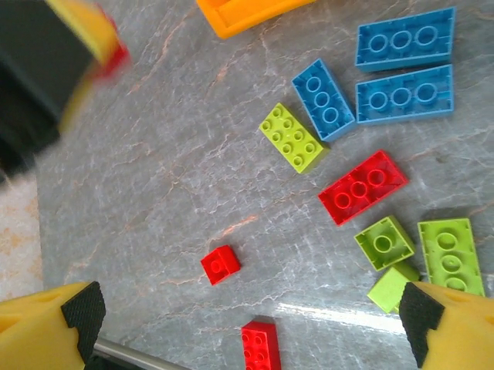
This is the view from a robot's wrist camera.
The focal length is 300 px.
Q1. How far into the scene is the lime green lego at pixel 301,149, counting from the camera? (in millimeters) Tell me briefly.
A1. The camera is separated from the lime green lego at pixel 301,149 by 270 millimeters.

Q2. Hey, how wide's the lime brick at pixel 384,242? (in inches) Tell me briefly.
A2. The estimated width of the lime brick at pixel 384,242 is 1.3 inches.

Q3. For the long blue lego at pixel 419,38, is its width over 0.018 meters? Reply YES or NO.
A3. YES

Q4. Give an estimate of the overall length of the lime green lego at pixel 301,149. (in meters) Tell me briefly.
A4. The overall length of the lime green lego at pixel 301,149 works out to 0.065 meters.

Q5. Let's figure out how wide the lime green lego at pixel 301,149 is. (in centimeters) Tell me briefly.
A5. The real-world width of the lime green lego at pixel 301,149 is close to 3.0 centimeters.

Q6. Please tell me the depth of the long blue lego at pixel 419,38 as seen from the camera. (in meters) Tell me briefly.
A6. The long blue lego at pixel 419,38 has a depth from the camera of 0.214 meters.

